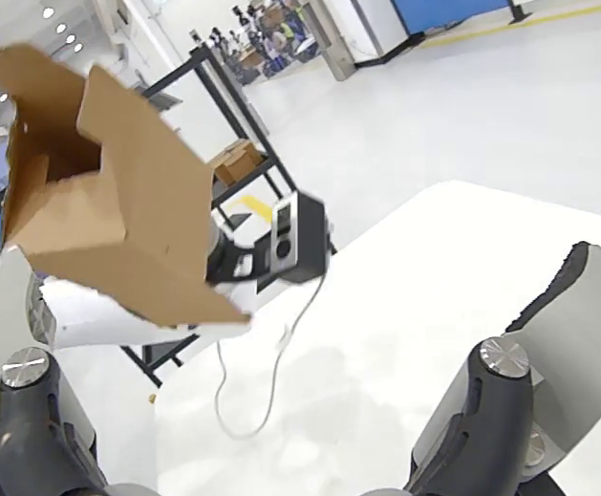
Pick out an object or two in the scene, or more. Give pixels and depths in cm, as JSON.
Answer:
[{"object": "carton", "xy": [113, 204], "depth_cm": 20.9}]

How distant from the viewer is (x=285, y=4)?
493.7 cm

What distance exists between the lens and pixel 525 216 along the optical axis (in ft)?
1.916

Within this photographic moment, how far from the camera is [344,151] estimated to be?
3.275 m

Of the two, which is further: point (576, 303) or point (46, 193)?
point (46, 193)

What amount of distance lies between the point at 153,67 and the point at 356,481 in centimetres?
545.9

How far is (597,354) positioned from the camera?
0.267 feet

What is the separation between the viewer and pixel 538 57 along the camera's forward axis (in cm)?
279.6

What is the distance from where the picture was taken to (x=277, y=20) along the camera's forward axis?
507.3 cm

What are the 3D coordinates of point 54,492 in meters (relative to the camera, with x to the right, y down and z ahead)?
(-0.035, 0.034, 0.064)

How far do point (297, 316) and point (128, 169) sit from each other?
0.491 metres

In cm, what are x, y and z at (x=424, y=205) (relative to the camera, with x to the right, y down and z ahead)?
(18.8, -6.3, 74.2)

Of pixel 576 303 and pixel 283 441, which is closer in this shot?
pixel 576 303

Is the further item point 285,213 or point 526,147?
point 526,147

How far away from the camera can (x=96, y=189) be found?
21.2 cm

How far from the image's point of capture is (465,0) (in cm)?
364.3

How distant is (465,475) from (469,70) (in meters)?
3.612

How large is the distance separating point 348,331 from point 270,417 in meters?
0.140
